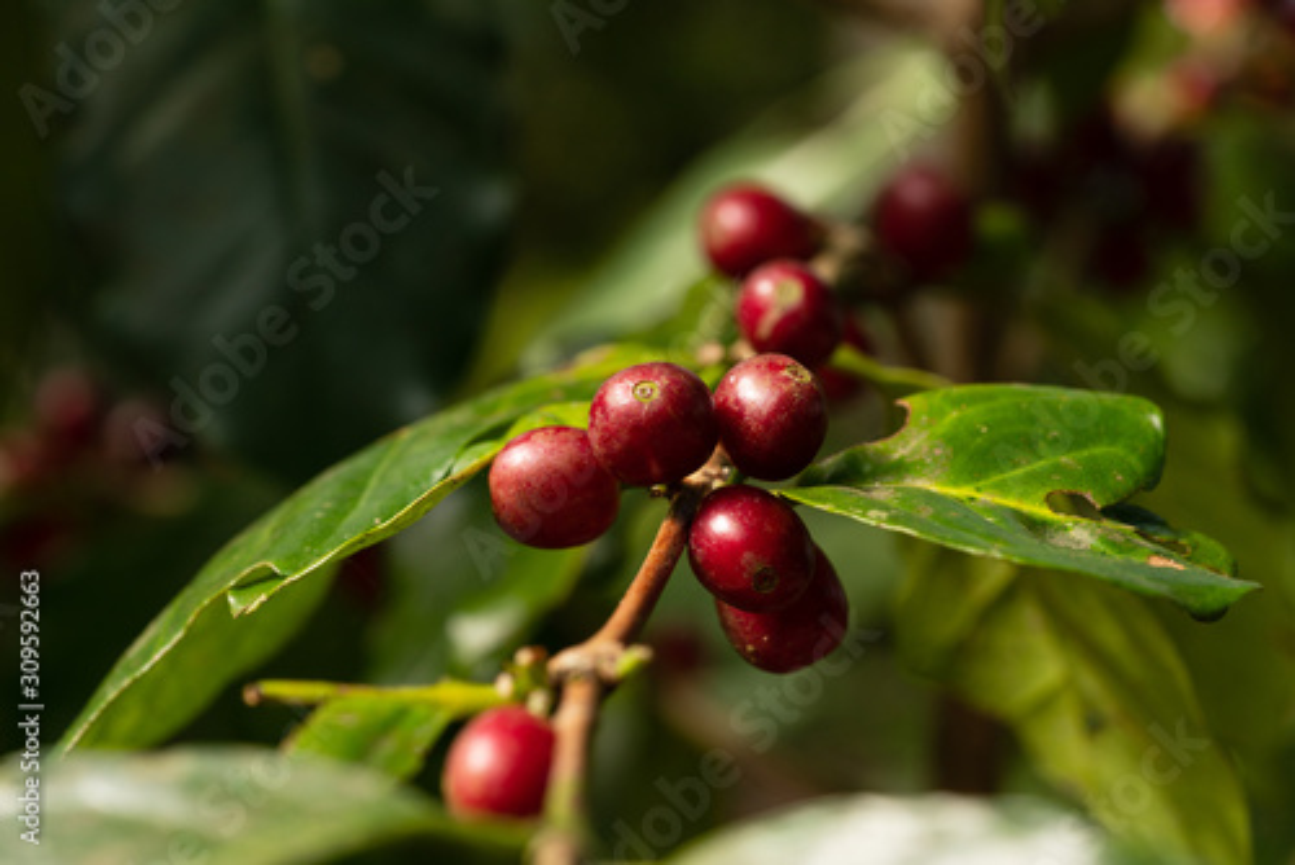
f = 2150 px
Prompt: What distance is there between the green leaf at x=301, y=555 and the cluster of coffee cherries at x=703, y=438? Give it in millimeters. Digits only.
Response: 44

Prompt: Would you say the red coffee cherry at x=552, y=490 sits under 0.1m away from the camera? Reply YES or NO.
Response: NO.

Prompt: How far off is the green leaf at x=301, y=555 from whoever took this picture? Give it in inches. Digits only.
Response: 8.9

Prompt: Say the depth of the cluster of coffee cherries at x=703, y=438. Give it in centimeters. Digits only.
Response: 22.3

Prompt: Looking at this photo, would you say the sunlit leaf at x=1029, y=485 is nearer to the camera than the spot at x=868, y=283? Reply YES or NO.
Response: YES.

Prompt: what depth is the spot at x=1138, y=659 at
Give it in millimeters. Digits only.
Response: 289

